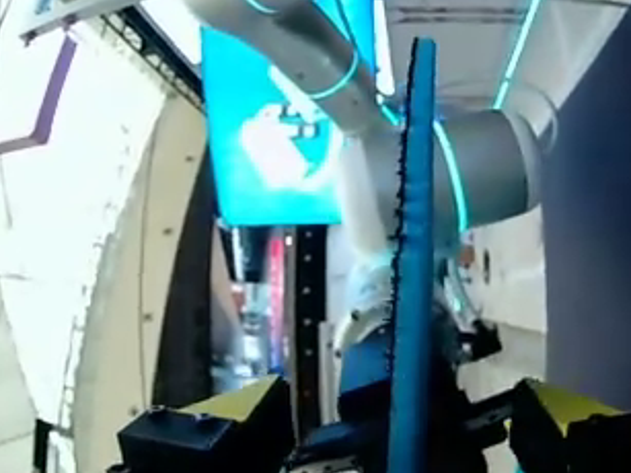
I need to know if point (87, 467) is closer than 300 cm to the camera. No.
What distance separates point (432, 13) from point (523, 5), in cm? Roughly 81.1 cm.
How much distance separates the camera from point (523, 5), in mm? Roughly 3030 mm.
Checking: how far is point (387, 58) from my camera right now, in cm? Roughly 410.9 cm.
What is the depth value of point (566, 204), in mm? Roughly 752 mm.
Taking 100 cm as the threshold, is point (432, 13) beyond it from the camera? Yes.
